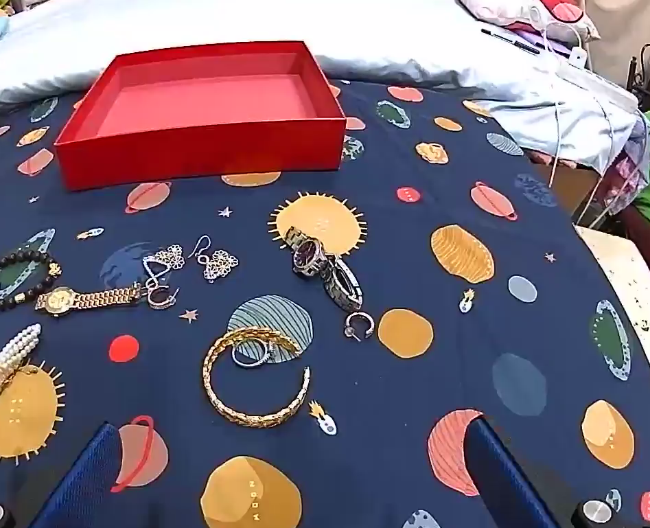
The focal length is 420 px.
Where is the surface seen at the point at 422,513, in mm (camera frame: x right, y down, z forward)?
(49, 117, 174)

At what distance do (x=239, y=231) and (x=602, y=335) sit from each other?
0.280 m

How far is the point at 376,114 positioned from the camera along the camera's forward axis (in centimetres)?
45.6

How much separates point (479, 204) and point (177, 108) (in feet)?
1.077

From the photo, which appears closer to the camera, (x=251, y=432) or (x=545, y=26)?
(x=251, y=432)

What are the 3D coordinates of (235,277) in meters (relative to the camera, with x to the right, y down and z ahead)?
(-0.058, 0.008, 0.269)

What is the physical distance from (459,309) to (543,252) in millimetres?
117

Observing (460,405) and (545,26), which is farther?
(545,26)

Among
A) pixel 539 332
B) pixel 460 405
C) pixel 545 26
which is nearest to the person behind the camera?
pixel 460 405

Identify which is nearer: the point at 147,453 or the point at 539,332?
the point at 147,453

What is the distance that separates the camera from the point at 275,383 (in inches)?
8.68

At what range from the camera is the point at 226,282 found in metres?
0.266

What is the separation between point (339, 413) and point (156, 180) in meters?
0.244

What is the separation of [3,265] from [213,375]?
0.644 ft

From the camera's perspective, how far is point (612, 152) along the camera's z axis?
636mm

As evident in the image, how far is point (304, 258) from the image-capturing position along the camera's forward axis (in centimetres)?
27.6

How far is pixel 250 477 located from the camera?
181mm

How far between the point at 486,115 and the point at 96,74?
0.513 metres

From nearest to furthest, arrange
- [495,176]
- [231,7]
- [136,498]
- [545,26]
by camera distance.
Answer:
[136,498]
[495,176]
[231,7]
[545,26]

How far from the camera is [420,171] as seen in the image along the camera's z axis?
38.0 centimetres

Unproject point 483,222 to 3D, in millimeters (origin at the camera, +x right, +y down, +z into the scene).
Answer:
(132, -37, 338)

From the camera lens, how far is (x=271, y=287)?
266 millimetres

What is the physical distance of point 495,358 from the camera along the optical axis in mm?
244
